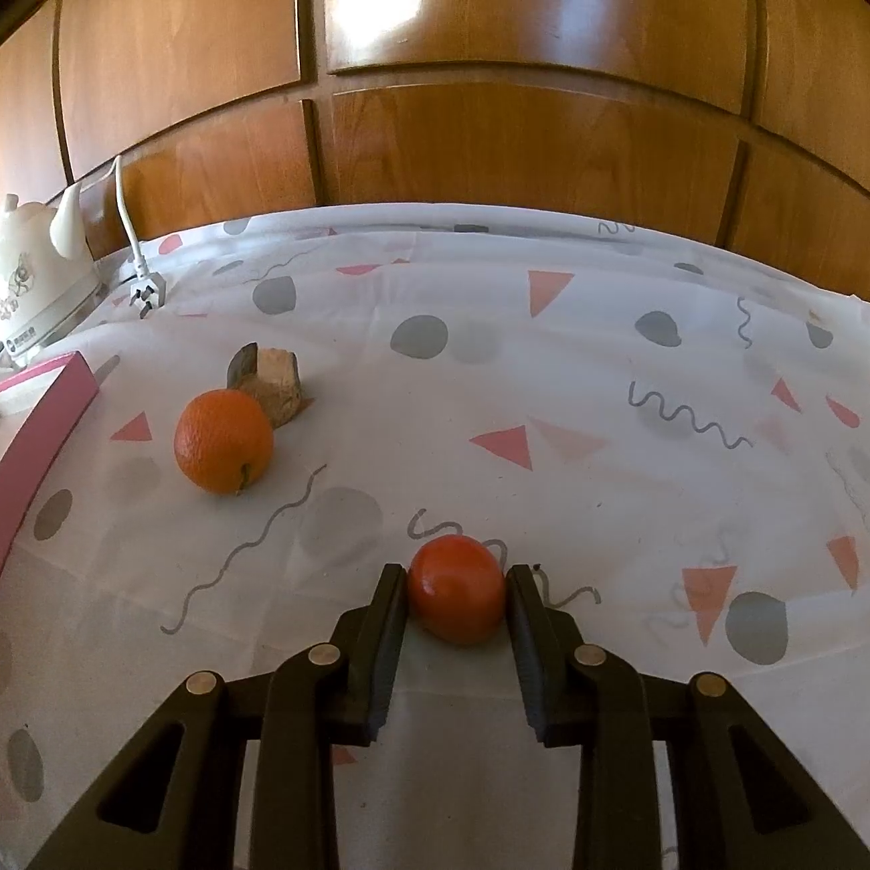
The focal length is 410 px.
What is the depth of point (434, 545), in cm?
11.2
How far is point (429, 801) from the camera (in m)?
0.080
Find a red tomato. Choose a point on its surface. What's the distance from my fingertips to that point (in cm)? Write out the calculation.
Where the fingertips would meet: pixel (457, 580), depth ≈ 12.9 cm
Red tomato: pixel (455, 578), depth ≈ 10.2 cm
Forward = object depth - fingertip depth = 10.2 - 12.9 = -2.7 cm
Right of the fingertips ≈ -0.1 cm
Down from the fingertips ≈ -0.8 cm
Distance = √(forward² + right² + down²) = √((-2.7)² + (-0.1)² + (-0.8)²) = 2.8 cm
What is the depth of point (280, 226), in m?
0.303
